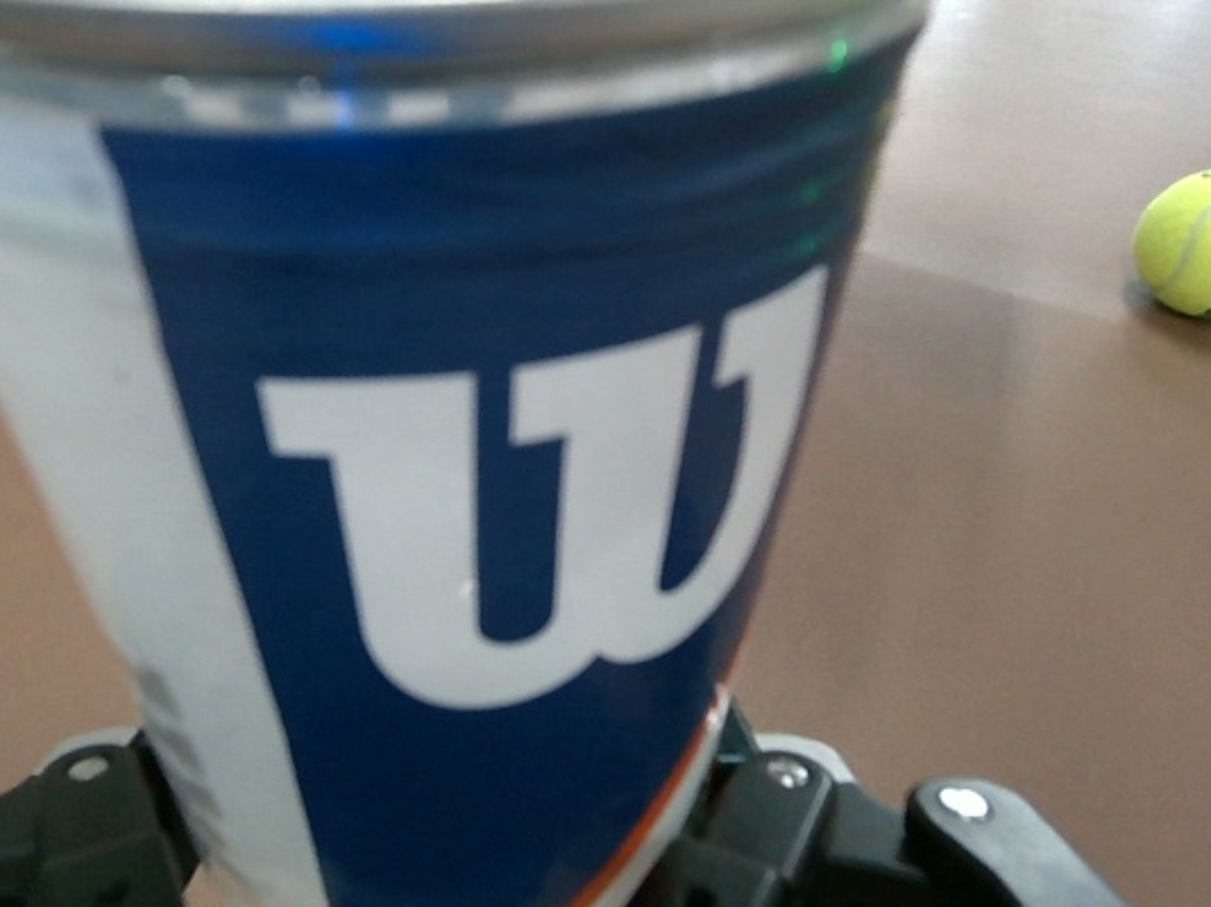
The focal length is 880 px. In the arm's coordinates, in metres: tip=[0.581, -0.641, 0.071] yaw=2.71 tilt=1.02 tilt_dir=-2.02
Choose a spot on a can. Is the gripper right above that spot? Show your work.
Can: pixel (463, 409)
Where the gripper would land: (467, 872)
Error right in the picture: about 0.005 m
Error up in the picture: about -0.046 m (measured parallel to the ground, though from here the point appears above the landing spot)
Picture right, in the arm's axes = (cos(yaw), sin(yaw)) = (cos(2.71), sin(2.71)) = (-0.908, 0.418)
Picture up, in the arm's axes = (-sin(yaw), cos(yaw)) = (-0.418, -0.908)
Move = error right * picture right + error up * picture up = 0.005 * (-0.908, 0.418) + (-0.046) * (-0.418, -0.908) = (0.015, 0.044) m
Goal = tip + move = (0.581, -0.641) + (0.015, 0.044) = (0.596, -0.597) m
Distance to move = sqrt(0.015^2 + 0.044^2) = 0.046 m
Lined up (within 0.02 m)? 0.046 >= 0.02, so no
